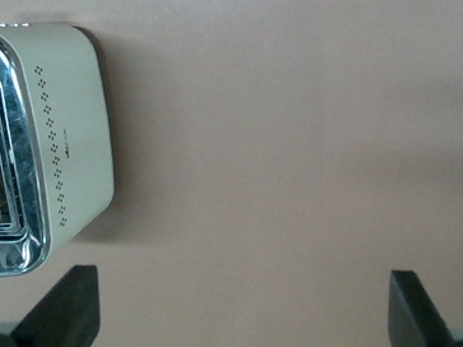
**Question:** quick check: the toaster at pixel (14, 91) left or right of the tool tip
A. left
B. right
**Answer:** A.

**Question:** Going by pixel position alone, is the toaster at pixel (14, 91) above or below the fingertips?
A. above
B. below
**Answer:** A.

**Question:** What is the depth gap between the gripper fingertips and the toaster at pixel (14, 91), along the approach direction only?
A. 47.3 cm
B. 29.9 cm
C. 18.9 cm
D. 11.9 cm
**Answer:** B.

